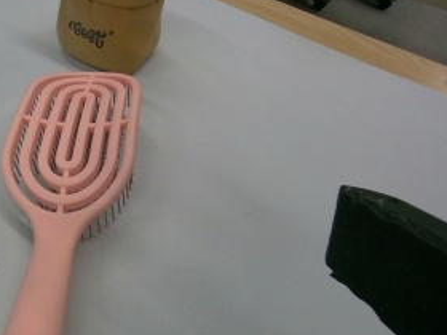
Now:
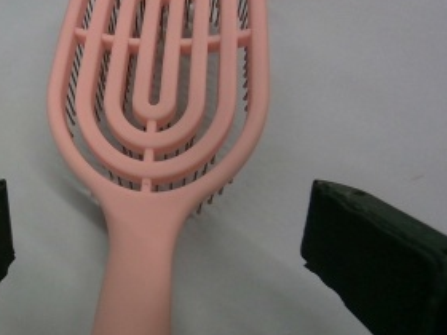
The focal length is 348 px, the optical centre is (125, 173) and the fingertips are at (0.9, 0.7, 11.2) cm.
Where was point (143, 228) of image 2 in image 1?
[55, 234]
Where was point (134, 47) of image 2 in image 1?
[60, 127]
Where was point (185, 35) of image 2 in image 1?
[92, 121]
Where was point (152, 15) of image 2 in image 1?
[73, 108]
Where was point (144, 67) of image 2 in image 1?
[64, 139]
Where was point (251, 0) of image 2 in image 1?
[131, 102]
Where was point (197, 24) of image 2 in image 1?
[99, 114]
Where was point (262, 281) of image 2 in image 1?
[143, 278]
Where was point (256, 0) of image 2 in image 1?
[133, 102]
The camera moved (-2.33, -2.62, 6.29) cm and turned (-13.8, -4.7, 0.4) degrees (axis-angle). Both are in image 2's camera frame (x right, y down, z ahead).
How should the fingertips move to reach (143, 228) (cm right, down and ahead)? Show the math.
In image 1: (55, 234)
Lens distortion: small
Corrected for the turn = (55, 234) rotated by (13.8, 4.7, -0.4) degrees = (85, 150)
Parallax in y = 150 - 228 = -78 px
Pixels from centre = 150 - 173 = -23 px
Depth = (focal length · move down - pixels from centre · move ahead) / parallax = (348 · (-2.62) - (-23) · 6.29) / (-78) = (-911.76 - (-144.67)) / (-78) = -767.09 / (-78) = 9.8 cm
Right of the camera = (x - centre x) · depth / focal length = (143 - 125) · 9.8 / 348 = 0.5 cm
Down from the camera = (y - centre y) · depth / focal length = (228 - 173) · 9.8 / 348 = 1.5 cm
From the fingertips = (right, down, depth) - fingertips = (0.5, 1.5, 9.8) - (0.9, 0.7, 11.2) = (-0.4, 0.8, -1.4) cm
If I closed now, would that point be between the fingertips? yes
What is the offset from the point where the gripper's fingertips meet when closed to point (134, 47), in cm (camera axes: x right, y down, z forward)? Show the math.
In image 1: (60, 127)
Lens distortion: small
Corrected for the turn = (60, 127) rotated by (13.8, 4.7, -0.4) degrees = (85, 39)
Parallax in x = 85 - 134 = -49 px
Pixels from centre = 85 - 125 = -40 px
Depth = (focal length · move right - pixels from centre · move ahead) / parallax = (348 · (-2.33) - (-40) · 6.29) / (-49) = (-810.84 - (-251.6)) / (-49) = -559.24 / (-49) = 11.4 cm
Right of the camera = (x - centre x) · depth / focal length = (134 - 125) · 11.4 / 348 = 0.3 cm
Down from the camera = (y - centre y) · depth / focal length = (47 - 173) · 11.4 / 348 = -4.1 cm
From the fingertips = (right, down, depth) - fingertips = (0.3, -4.1, 11.4) - (0.9, 0.7, 11.2) = (-0.6, -4.8, 0.2) cm
If I closed now, would that point be between the fingertips? no
